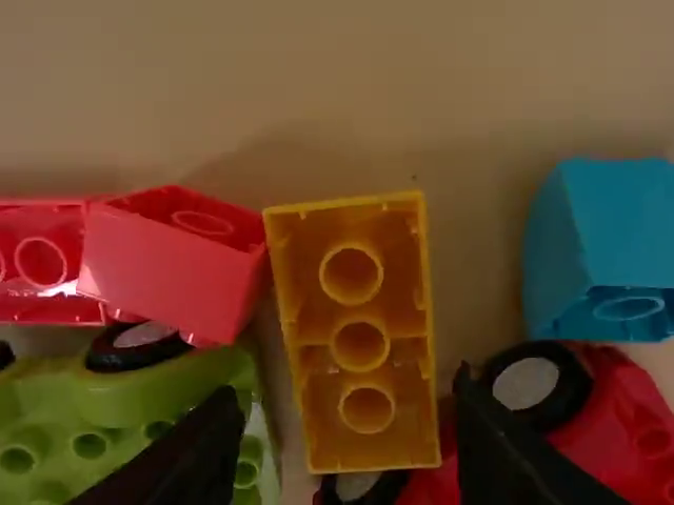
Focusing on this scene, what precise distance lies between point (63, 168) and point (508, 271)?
11.9 cm

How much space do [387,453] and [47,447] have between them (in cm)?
8.1

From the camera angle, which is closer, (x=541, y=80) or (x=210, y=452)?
(x=210, y=452)

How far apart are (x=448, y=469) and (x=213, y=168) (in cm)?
9.4

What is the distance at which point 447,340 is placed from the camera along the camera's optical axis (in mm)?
113

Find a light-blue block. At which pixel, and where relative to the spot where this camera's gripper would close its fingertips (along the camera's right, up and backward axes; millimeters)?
(616, 248), offset (51, 36, 17)

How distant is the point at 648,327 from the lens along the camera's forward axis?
0.309 ft

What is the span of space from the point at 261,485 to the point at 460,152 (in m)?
0.098

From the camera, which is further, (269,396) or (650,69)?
(269,396)

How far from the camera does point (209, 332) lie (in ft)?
0.264

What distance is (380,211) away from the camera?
83 millimetres

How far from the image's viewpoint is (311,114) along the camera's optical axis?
0.326 ft

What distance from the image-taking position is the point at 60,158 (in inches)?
4.15

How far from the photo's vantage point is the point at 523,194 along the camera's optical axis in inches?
3.99

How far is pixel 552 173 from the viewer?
0.091m

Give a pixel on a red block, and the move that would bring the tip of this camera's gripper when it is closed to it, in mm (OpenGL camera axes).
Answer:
(175, 263), offset (-33, 33, 18)

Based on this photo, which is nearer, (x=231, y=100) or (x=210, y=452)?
(x=210, y=452)

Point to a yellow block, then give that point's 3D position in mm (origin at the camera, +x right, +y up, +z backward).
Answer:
(363,336), at (4, -18, -94)

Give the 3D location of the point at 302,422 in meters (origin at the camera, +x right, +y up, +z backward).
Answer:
(-0.010, -0.038, -0.093)

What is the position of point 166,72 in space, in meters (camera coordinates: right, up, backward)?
(-0.043, 0.045, -0.099)
